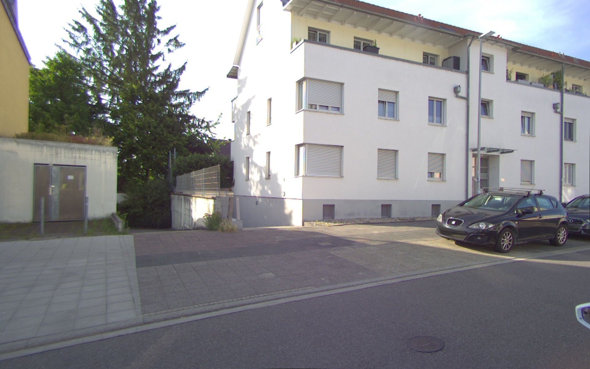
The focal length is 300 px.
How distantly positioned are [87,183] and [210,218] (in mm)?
5246

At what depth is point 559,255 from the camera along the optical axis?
7.06 m

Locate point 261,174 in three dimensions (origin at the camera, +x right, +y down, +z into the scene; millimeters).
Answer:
(-2008, -655, 16749)

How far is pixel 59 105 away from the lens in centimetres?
2081

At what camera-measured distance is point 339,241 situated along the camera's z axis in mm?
7963

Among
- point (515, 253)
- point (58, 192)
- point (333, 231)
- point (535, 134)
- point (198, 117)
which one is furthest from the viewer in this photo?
point (198, 117)

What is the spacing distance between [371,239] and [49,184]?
11.2m

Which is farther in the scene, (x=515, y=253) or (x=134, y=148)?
(x=134, y=148)

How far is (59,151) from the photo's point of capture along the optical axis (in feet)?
36.1

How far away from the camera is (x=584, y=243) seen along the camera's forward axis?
29.1 feet

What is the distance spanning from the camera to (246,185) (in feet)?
61.0

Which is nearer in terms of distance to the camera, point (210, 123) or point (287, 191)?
point (287, 191)

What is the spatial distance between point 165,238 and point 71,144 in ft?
21.8

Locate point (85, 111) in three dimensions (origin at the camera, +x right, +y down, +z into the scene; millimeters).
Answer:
(-15162, -5189, 21635)

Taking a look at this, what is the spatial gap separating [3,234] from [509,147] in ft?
70.1

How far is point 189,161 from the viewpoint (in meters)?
20.4

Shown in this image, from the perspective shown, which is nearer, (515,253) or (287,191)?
(515,253)

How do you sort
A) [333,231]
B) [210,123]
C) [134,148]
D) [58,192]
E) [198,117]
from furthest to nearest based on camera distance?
1. [210,123]
2. [198,117]
3. [134,148]
4. [58,192]
5. [333,231]

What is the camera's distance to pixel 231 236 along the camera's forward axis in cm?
837

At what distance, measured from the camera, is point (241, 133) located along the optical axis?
64.9 feet

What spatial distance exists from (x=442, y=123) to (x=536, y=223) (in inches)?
352

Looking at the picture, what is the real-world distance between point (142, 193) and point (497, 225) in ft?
71.5

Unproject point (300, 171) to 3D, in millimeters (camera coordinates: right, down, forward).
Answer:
(161, -628, 13203)
